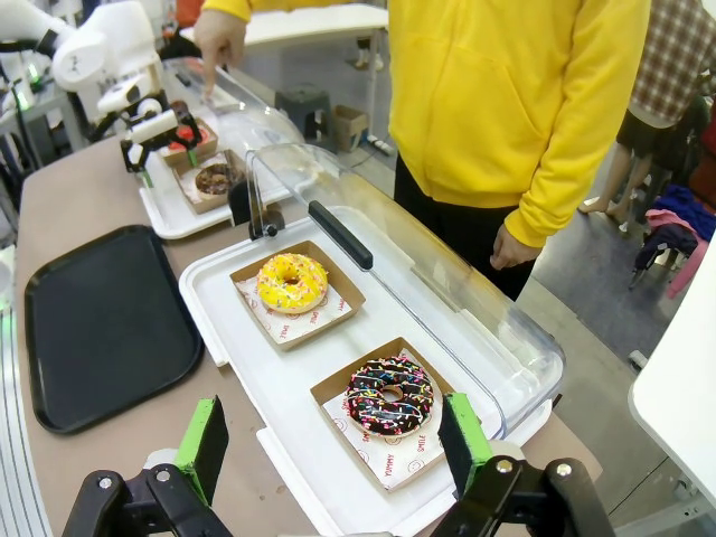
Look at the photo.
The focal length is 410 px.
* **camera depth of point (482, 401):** 18 in
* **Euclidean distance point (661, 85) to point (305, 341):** 76 in
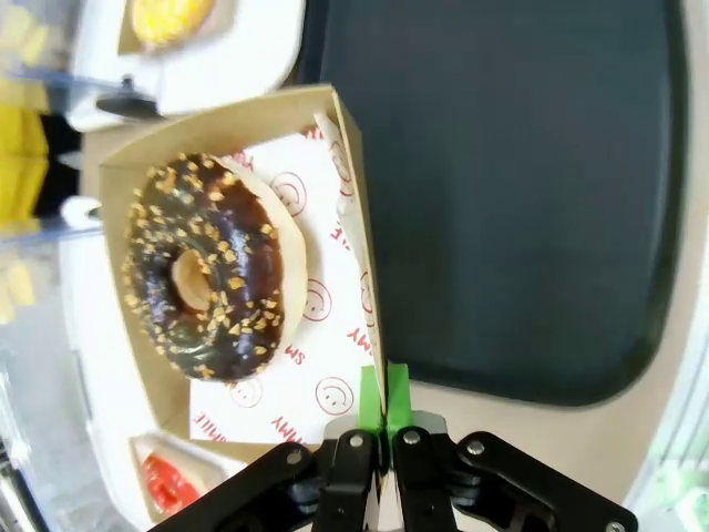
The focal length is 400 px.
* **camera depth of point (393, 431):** 4 in
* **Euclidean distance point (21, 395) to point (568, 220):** 22 in
